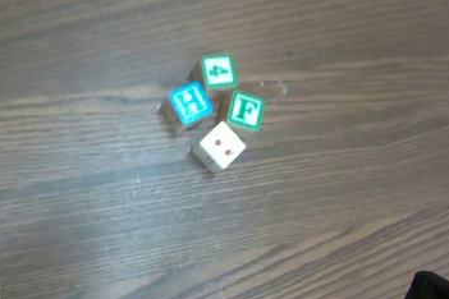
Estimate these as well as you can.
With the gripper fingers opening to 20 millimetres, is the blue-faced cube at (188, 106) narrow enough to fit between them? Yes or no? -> no
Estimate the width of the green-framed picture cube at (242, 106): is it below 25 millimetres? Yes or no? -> no
